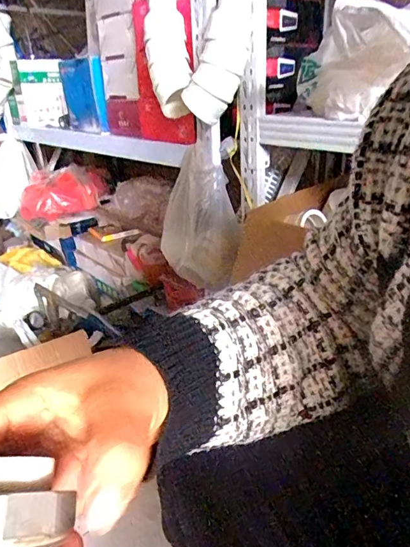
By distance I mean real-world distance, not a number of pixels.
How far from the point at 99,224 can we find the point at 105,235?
0.311 feet

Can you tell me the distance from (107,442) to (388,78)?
2.151 feet

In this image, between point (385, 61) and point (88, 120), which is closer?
point (385, 61)

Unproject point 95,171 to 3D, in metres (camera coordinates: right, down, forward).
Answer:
(-0.407, -0.379, 1.621)

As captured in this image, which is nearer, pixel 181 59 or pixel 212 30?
pixel 212 30

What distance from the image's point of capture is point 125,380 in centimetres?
19.3

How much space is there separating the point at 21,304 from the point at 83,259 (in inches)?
10.59

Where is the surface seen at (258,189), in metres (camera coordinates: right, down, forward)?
(0.110, -0.171, 0.889)

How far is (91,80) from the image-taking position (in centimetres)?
120.7

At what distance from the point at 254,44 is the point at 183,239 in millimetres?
387

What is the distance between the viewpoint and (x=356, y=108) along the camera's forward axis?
660mm

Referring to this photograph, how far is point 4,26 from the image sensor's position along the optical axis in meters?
1.530

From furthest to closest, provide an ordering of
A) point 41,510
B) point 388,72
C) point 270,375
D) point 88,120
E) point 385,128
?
point 88,120, point 388,72, point 270,375, point 385,128, point 41,510

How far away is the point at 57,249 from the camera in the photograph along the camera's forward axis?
5.091ft

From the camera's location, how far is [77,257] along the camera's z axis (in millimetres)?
1533

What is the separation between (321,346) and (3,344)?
4.143 feet

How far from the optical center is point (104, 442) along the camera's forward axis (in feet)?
0.519

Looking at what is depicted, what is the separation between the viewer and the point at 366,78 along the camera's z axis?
637 mm

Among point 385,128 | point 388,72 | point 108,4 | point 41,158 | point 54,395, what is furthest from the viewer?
point 41,158

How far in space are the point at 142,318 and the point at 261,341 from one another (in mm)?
932

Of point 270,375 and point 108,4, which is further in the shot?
point 108,4

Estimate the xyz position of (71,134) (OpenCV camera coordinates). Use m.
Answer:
(-0.399, -0.411, 1.297)

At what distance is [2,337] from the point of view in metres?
1.373
